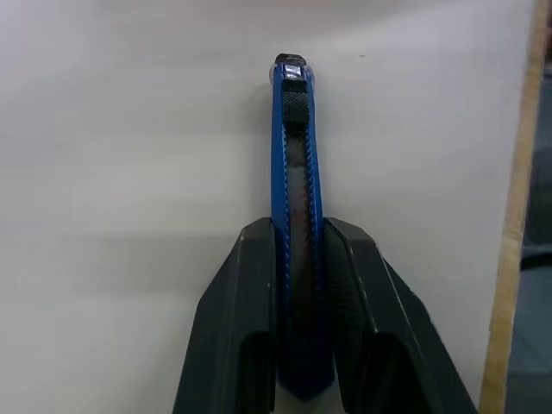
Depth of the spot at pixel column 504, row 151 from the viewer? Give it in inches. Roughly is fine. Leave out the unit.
5
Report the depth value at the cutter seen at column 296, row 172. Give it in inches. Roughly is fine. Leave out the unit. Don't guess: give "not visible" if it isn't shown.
4
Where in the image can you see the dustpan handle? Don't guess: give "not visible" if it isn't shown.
not visible
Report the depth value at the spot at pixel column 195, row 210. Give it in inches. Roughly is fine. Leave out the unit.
4
